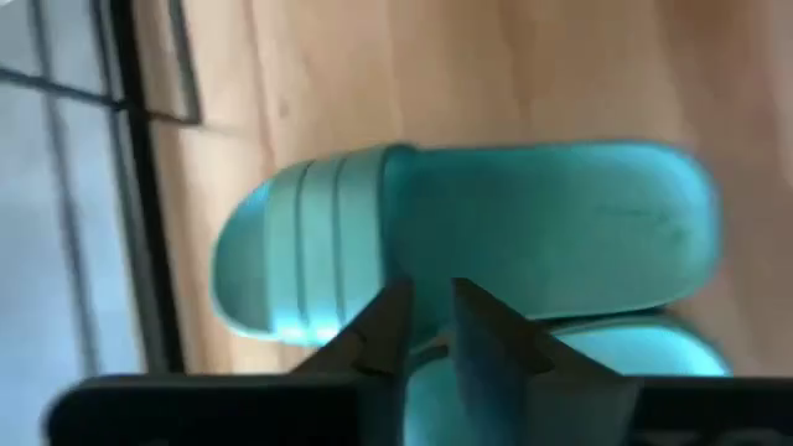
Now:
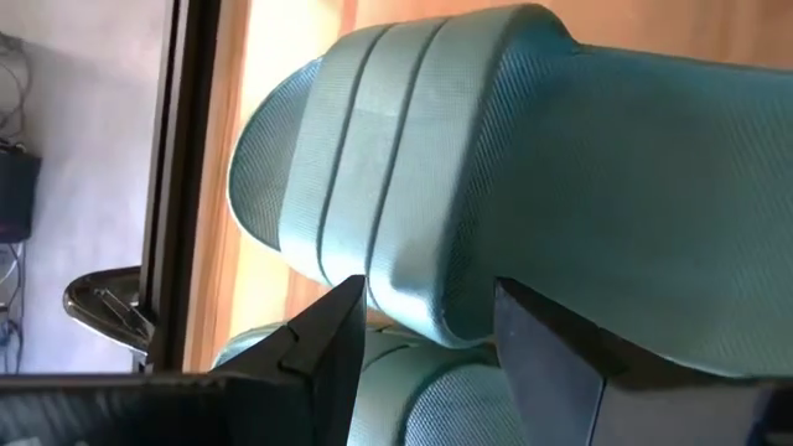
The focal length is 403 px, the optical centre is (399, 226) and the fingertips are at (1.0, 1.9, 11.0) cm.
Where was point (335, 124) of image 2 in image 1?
[290, 228]
